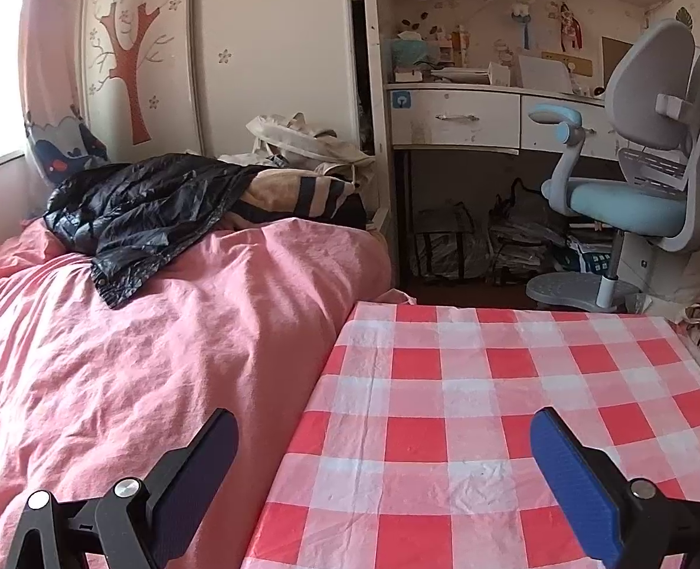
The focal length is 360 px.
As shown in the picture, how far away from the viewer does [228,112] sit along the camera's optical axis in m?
1.104

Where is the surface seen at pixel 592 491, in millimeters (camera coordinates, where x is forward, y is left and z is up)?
(65, -60, -52)

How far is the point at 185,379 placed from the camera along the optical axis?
32.3 centimetres

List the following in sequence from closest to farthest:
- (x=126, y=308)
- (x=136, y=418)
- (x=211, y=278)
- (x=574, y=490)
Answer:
(x=574, y=490)
(x=136, y=418)
(x=126, y=308)
(x=211, y=278)

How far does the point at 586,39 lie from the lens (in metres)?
1.098

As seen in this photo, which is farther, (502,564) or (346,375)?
(346,375)

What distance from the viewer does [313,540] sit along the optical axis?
221 millimetres

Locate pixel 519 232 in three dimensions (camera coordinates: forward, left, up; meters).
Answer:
(1.377, -0.693, 0.225)

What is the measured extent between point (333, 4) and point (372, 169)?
0.563 metres

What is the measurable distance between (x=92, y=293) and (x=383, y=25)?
3.488 ft

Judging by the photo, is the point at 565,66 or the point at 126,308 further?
the point at 565,66

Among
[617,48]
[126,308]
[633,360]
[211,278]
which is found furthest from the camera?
[617,48]

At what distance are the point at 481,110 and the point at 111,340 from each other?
1.088 metres

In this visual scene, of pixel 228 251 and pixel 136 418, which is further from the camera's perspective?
pixel 228 251

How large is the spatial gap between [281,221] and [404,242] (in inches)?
31.30

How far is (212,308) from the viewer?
0.443m

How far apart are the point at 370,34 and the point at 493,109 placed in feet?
1.413

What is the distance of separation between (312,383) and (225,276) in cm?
23.5

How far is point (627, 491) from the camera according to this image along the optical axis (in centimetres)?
5.9

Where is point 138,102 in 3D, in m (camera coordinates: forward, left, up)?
(1.104, 0.823, 0.708)

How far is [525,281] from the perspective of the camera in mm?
1371

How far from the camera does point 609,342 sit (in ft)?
1.259

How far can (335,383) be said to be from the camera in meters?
0.380
